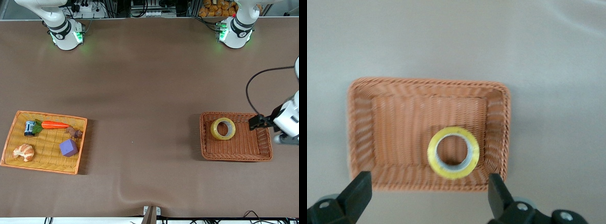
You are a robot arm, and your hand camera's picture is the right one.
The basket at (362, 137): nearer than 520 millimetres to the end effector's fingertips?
yes
